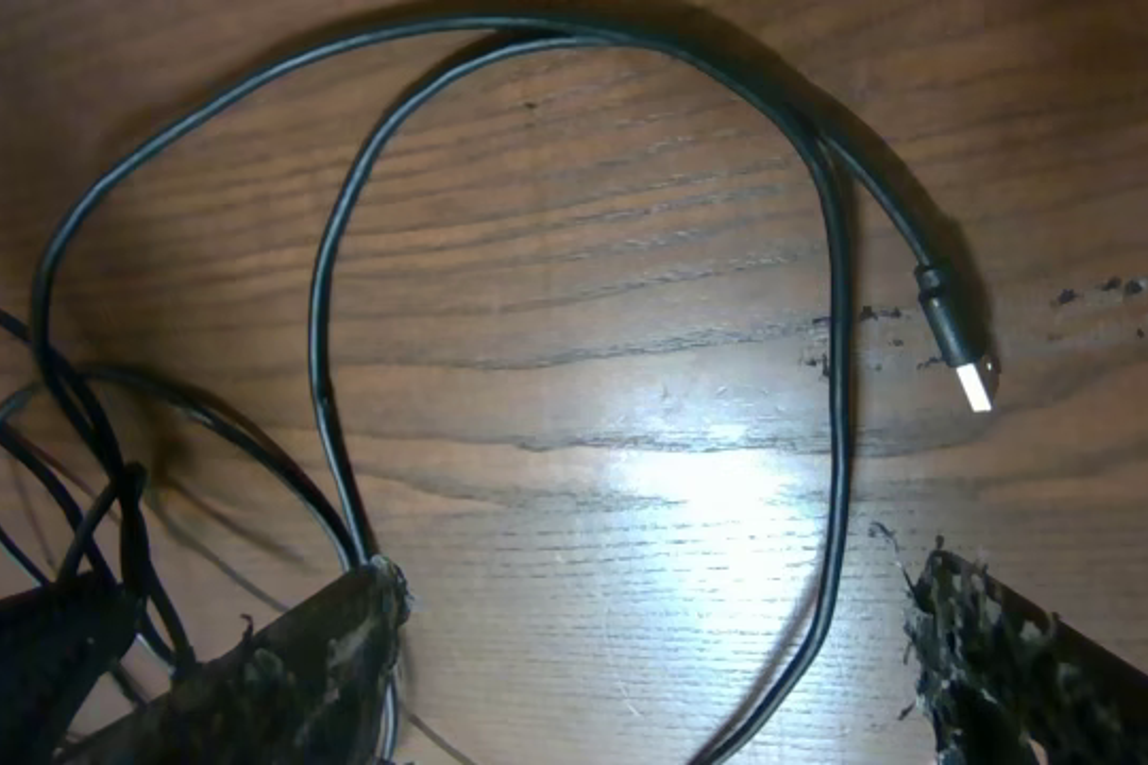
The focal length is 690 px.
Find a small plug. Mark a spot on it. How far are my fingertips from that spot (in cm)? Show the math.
Where the fingertips would meet: at (636, 632), depth: about 9.5 cm
Small plug: at (957, 336), depth: about 15.1 cm
Ahead = object depth - fingertip depth = 15.1 - 9.5 = 5.6 cm
Right of the fingertips: about 7.0 cm
Down from the fingertips: about -4.4 cm
Total distance = sqrt(ahead^2 + right^2 + down^2) = sqrt(5.6^2 + 7.0^2 + (-4.4)^2) = 10.0 cm
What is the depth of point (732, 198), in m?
0.163
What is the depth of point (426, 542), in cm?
23.1
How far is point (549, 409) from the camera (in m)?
0.198
